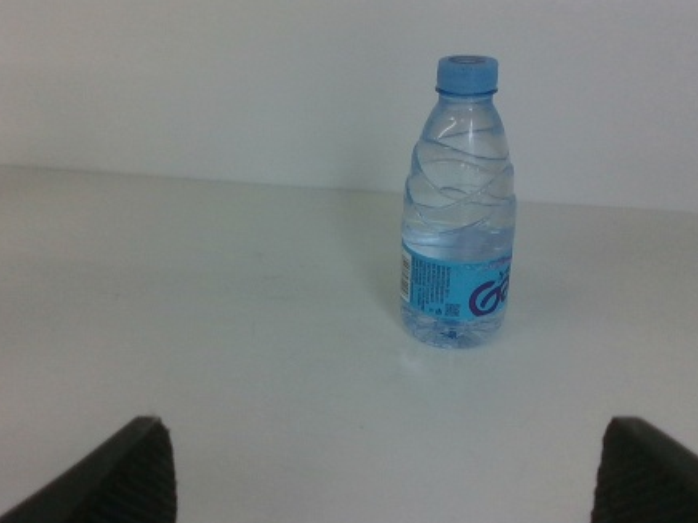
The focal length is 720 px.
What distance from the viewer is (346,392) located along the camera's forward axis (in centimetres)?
39.7

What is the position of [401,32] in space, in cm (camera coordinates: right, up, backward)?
(4.2, 18.3, -58.2)

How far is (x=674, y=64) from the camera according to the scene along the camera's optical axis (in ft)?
1.828

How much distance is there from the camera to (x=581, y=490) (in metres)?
0.333

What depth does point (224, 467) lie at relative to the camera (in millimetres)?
347

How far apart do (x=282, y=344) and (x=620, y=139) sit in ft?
1.105

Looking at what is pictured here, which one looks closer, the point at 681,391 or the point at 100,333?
the point at 681,391

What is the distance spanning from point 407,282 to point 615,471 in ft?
1.032

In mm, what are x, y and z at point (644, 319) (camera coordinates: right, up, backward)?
(189, -37, -464)

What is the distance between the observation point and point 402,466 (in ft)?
1.140

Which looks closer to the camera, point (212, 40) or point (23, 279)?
point (23, 279)

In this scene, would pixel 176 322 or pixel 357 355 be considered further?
pixel 176 322

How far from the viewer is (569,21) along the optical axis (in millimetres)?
557

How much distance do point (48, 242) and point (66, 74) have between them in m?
0.179

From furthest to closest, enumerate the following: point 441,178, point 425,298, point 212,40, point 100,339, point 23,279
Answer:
point 212,40, point 23,279, point 100,339, point 425,298, point 441,178

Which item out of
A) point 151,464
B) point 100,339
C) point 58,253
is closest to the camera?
point 151,464

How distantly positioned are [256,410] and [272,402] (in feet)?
0.033

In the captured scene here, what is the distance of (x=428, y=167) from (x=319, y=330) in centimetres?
13.1

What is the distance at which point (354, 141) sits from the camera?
0.635 metres

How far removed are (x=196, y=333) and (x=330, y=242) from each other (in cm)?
15.1

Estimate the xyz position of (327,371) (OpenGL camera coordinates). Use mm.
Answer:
(-12, -64, -415)

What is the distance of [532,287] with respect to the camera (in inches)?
19.67

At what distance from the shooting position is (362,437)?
14.41 inches
